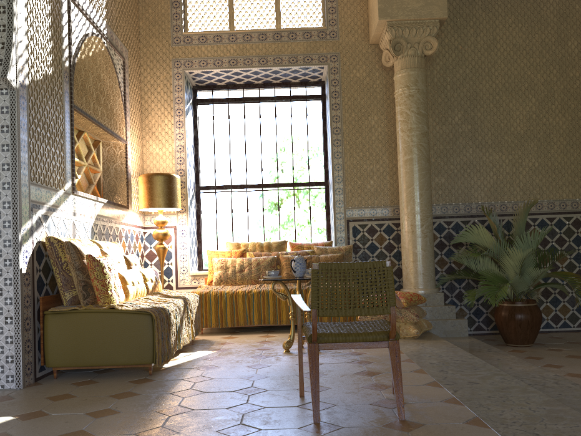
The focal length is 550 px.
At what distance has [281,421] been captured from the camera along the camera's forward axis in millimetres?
4155

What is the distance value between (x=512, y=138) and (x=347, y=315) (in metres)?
8.00

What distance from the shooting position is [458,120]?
10.8 metres

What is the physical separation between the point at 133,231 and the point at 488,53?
7.58m

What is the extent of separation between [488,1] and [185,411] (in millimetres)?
9908

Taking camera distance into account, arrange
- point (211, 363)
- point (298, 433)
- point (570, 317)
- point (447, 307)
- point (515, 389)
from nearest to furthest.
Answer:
point (298, 433)
point (515, 389)
point (211, 363)
point (447, 307)
point (570, 317)

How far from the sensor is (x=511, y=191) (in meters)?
10.7

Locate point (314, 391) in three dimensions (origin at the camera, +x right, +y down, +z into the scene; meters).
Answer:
(0.18, 1.33, 4.20)

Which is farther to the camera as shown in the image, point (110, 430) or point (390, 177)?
point (390, 177)

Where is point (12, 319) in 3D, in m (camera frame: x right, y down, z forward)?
(-2.85, 1.04, 5.61)

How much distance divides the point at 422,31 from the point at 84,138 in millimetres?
6020

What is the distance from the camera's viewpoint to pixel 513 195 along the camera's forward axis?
422 inches

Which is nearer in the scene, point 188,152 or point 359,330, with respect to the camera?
point 359,330

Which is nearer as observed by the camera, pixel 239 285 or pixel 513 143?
pixel 239 285

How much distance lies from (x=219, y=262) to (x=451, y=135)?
510 centimetres

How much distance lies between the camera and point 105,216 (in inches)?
332

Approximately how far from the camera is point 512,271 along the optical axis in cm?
898

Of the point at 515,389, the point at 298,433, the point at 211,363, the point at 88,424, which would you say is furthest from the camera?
the point at 211,363

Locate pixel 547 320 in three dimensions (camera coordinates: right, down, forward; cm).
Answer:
(493, 198, 1055)

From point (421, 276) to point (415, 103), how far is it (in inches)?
120

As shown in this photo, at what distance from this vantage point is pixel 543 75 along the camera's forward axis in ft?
35.7

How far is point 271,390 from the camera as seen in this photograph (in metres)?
5.19

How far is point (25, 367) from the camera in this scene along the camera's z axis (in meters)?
5.69
